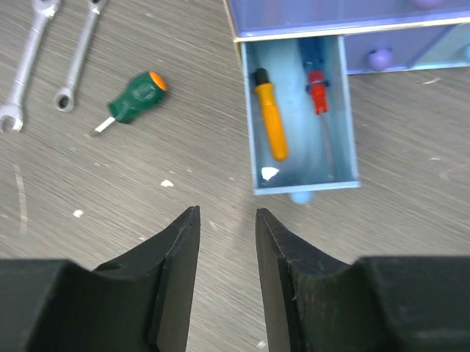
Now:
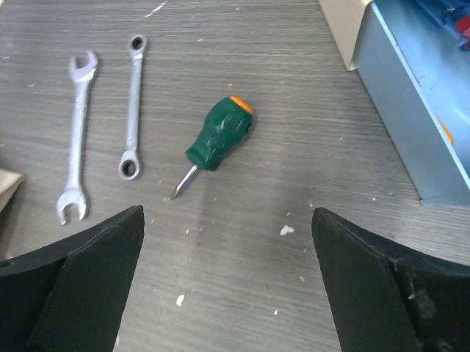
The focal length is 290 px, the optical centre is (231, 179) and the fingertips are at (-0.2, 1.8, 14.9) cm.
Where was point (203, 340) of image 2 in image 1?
[87, 245]
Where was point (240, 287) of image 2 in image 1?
[123, 215]
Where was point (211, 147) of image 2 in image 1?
[125, 106]
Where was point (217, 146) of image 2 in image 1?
[128, 107]
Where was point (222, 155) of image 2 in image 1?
[135, 115]
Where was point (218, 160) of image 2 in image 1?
[131, 117]
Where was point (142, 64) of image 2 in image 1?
[98, 18]
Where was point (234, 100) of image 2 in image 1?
[152, 76]
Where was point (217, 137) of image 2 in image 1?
[131, 100]
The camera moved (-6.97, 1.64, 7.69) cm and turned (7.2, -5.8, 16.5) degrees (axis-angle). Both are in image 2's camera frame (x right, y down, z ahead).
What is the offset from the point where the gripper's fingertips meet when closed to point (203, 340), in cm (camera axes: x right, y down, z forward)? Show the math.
In image 1: (87, 245)
Lens distortion: small
Corrected for the turn = (87, 245) rotated by (-7.2, 5.8, -16.5) degrees = (146, 316)
Shift in x = 146 − 203 = -57 px
Pixels from centre = 146 − 231 = -85 px
Depth = (focal length × move right − pixels from centre × move ahead) / shift = (290 × (-6.97) − (-85) × 7.69) / (-57) = (-2021.3 − (-653.65)) / (-57) = -1367.65 / (-57) = 24.0 cm
Right of the camera ≈ -2.3 cm
Down from the camera ≈ 13.5 cm
Offset = (right, down, depth) − fingertips = (-2.3, 13.5, 24.0) − (-0.2, 1.8, 14.9) = (-2.1, 11.7, 9.1) cm
Between the fingers? no
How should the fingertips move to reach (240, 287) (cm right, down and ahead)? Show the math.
In image 1: (123, 215)
Lens distortion: small
Corrected for the turn = (123, 215) rotated by (-7.2, 5.8, -16.5) degrees = (172, 276)
Shift in x = 172 − 240 = -68 px
Pixels from centre = 172 − 231 = -59 px
Depth = (focal length × move right − pixels from centre × move ahead) / shift = (290 × (-6.97) − (-59) × 7.69) / (-68) = (-2021.3 − (-453.71)) / (-68) = -1567.59 / (-68) = 23.1 cm
Right of the camera = (x − centre x) × depth / focal length = (240 − 231) × 23.1 / 290 = 0.7 cm
Down from the camera = (y − centre y) × depth / focal length = (287 − 179) × 23.1 / 290 = 8.6 cm
Offset = (right, down, depth) − fingertips = (0.7, 8.6, 23.1) − (-0.2, 1.8, 14.9) = (0.9, 6.8, 8.2) cm
Between the fingers? no
